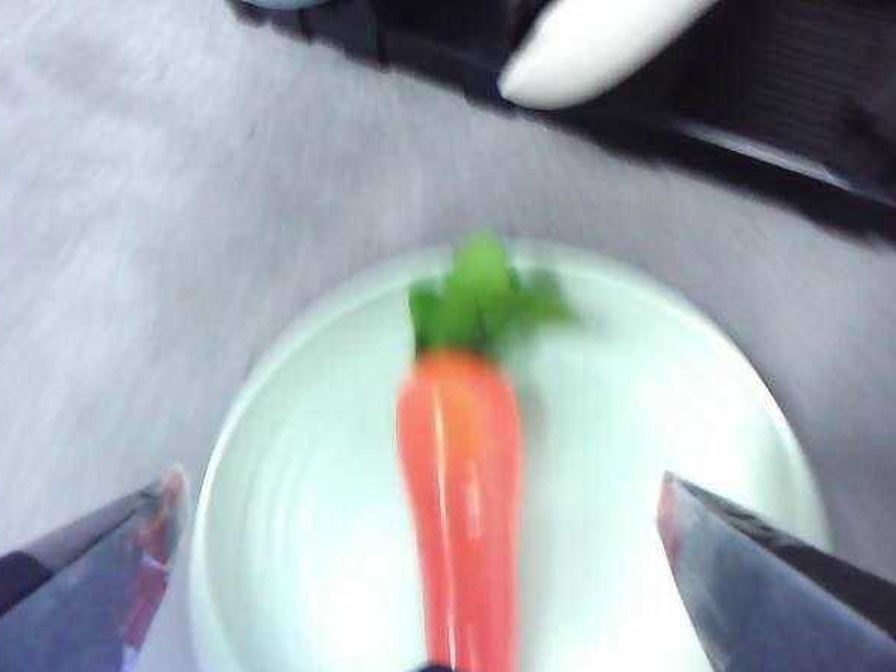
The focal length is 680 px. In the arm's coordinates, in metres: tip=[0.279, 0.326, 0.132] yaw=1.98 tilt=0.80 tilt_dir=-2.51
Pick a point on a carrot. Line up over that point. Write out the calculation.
Carrot: pixel (461, 484)
Spot straight below the gripper: (483, 549)
Offset right in the picture ≈ -0.006 m
Offset up in the picture ≈ 0.019 m
Picture right, in the arm's axes = (cos(yaw), sin(yaw)) = (cos(1.98), sin(1.98)) = (-0.398, 0.917)
Picture up, in the arm's axes = (-sin(yaw), cos(yaw)) = (-0.917, -0.398)
Move = offset right × picture right + offset up × picture up = -0.006 × (-0.398, 0.917) + 0.019 × (-0.917, -0.398) = (-0.015, -0.013) m
Target = tip + move = (0.279, 0.326) + (-0.015, -0.013) = (0.264, 0.313) m
Distance to move = √((-0.015)² + (-0.013)²) = 0.01985 m
Lined up before the move (within 0.02 m)? 0.01985 < 0.02, so yes
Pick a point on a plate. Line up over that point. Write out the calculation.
Plate: pixel (294, 499)
Spot straight below the gripper: (483, 549)
Offset right in the picture ≈ -0.077 m
Offset up in the picture ≈ 0.024 m
Picture right, in the arm's axes = (cos(yaw), sin(yaw)) = (cos(1.98), sin(1.98)) = (-0.398, 0.917)
Picture up, in the arm's axes = (-sin(yaw), cos(yaw)) = (-0.917, -0.398)
Move = offset right × picture right + offset up × picture up = -0.077 × (-0.398, 0.917) + 0.024 × (-0.917, -0.398) = (0.009, -0.080) m
Target = tip + move = (0.279, 0.326) + (0.009, -0.080) = (0.288, 0.246) m
Distance to move = √(0.009² + (-0.080)²) = 0.081 m
Lined up before the move (within 0.02 m)? 0.081 ≥ 0.02, so no
